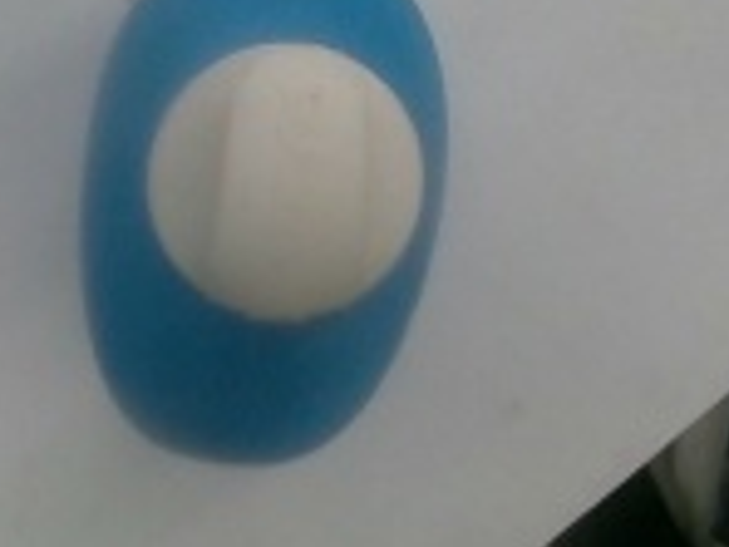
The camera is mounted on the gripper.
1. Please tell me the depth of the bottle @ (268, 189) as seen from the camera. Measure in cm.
12.1 centimeters or so.
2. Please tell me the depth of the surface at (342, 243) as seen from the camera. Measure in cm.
12.6 centimeters or so.
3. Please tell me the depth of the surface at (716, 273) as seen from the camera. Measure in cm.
34.2 centimeters or so.
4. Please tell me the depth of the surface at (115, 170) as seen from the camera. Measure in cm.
13.7 centimeters or so.
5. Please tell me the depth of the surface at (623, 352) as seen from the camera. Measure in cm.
34.1 centimeters or so.
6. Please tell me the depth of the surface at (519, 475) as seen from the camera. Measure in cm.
34.2 centimeters or so.
